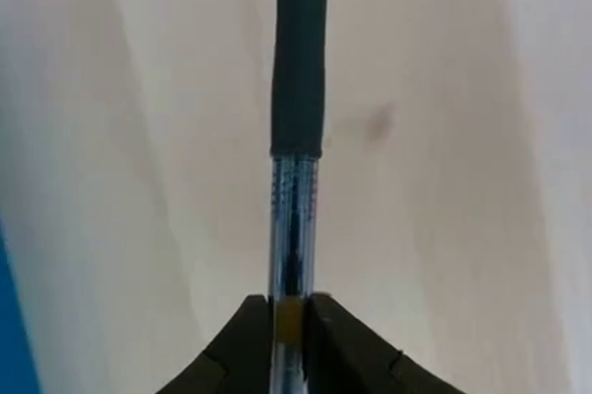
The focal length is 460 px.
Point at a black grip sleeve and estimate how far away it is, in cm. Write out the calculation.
Location: (299, 71)
Edges: (274, 66), (324, 67)
Span in the image = sqrt((324 - 274)**2 + (67 - 66)**2) = 50 px
True span ~ 1.1 cm
Distance from the camera = focal length * true span / span in the image = 460 * 1.1 / 50 = 10.1 cm
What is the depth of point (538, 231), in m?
0.17
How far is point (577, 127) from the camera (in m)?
0.17
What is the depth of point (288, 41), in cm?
9.8
